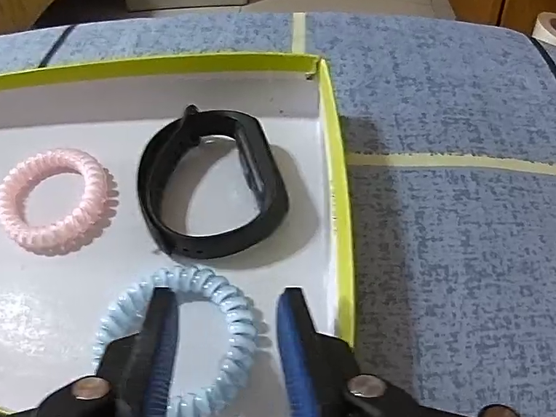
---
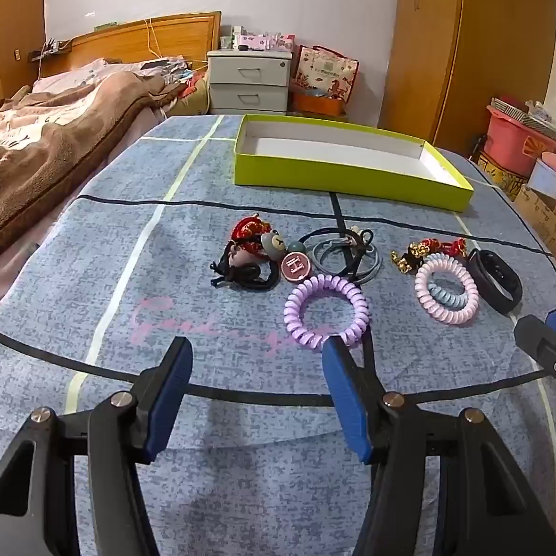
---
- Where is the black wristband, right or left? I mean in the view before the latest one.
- Left
